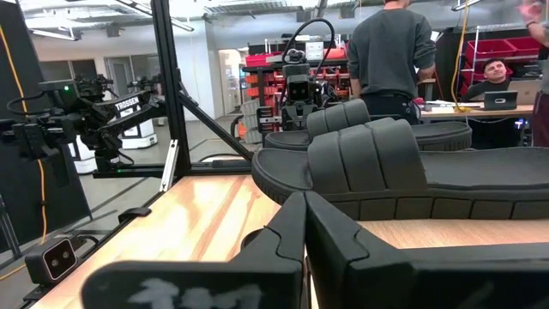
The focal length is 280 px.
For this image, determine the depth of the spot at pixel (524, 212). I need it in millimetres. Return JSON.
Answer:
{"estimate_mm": 183}
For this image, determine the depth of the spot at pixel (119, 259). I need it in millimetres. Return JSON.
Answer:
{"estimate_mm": 416}
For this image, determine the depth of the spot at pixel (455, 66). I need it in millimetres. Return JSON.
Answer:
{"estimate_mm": 3542}
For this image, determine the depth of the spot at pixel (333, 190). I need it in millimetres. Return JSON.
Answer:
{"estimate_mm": 185}
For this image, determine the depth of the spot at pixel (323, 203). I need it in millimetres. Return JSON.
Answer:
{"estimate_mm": 91}
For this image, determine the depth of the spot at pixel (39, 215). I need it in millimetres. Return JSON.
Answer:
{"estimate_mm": 1845}
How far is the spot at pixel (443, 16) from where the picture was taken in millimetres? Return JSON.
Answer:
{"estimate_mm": 3886}
